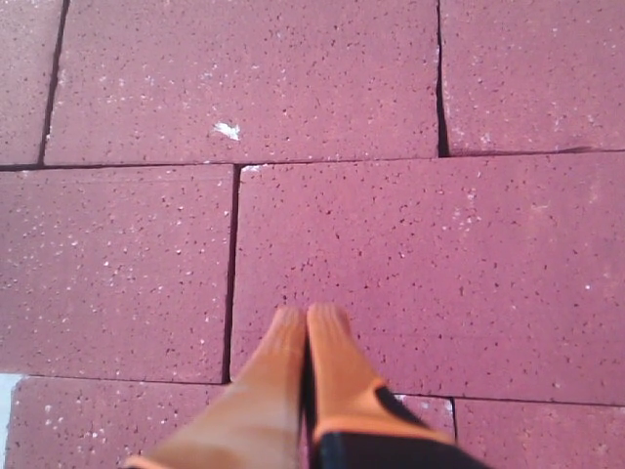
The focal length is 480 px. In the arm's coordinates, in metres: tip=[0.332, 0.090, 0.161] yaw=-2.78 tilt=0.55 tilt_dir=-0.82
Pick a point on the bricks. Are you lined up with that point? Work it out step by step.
Bricks: at (430, 263)
Going straight down, the gripper lands at: (362, 314)
Error right in the picture ≈ 0.034 m
Error up in the picture ≈ 0.027 m
Picture right, in the arm's axes = (cos(yaw), sin(yaw)) = (cos(-2.78), sin(-2.78)) = (-0.935, -0.354)
Picture up, in the arm's axes = (-sin(yaw), cos(yaw)) = (0.354, -0.935)
Move = error right × picture right + error up × picture up = 0.034 × (-0.935, -0.354) + 0.027 × (0.354, -0.935) = (-0.022, -0.037) m
New position = tip + move = (0.332, 0.090) + (-0.022, -0.037) = (0.310, 0.053) m
Distance to move = √((-0.022)² + (-0.037)²) = 0.043 m
Lined up (within 0.02 m)? 0.043 ≥ 0.02, so no
